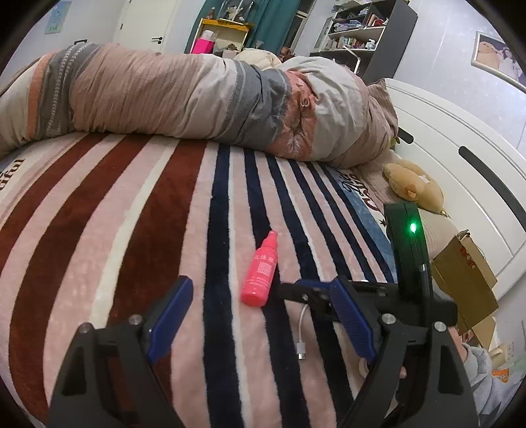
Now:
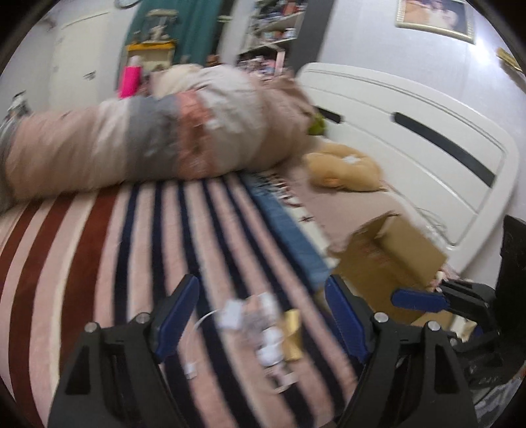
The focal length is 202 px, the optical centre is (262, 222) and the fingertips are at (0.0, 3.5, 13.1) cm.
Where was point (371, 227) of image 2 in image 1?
[453, 242]
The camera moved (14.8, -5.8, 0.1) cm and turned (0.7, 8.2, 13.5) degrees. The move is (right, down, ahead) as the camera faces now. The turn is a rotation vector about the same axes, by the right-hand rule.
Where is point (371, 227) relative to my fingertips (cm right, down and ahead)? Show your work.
In image 1: (453, 242)
Lens distortion: too large to triangulate
Estimated depth ≈ 28.0 cm
Right of the camera ≈ 16.9 cm
Down from the camera ≈ 0.8 cm
From the fingertips = (right, down, depth) - fingertips = (16.9, 0.8, 28.0) - (0.0, 3.5, 13.1) = (16.9, -2.7, 14.9) cm
Between the fingers? no
